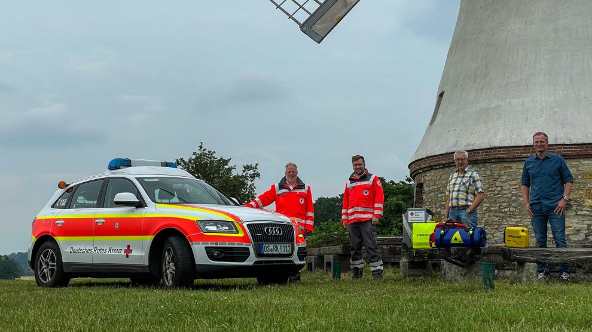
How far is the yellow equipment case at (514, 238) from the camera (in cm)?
911.7
